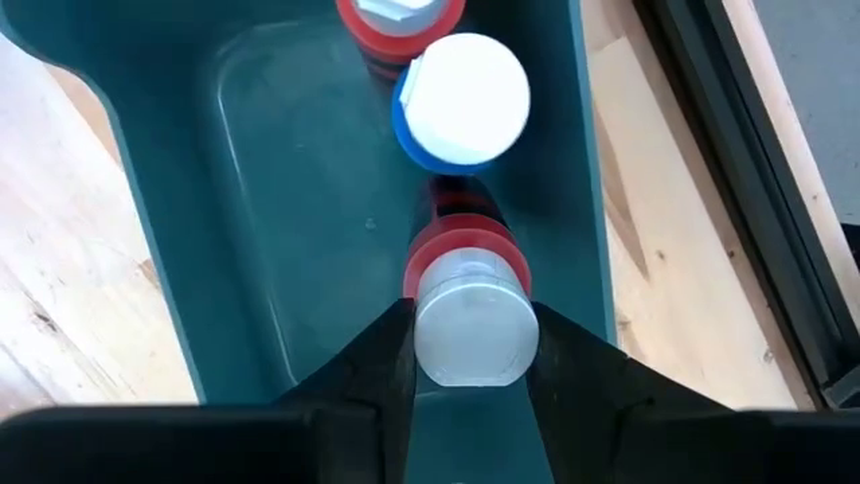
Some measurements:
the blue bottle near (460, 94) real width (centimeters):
2.7
